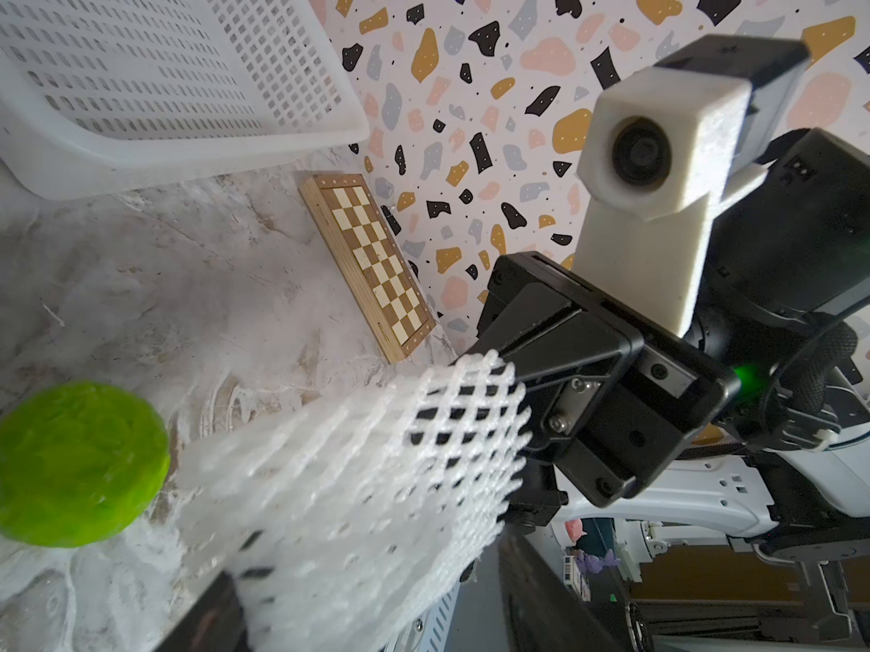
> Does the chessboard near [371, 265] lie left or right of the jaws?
left
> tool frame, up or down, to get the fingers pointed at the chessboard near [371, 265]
down
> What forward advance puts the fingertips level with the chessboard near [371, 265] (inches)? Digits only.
15.5
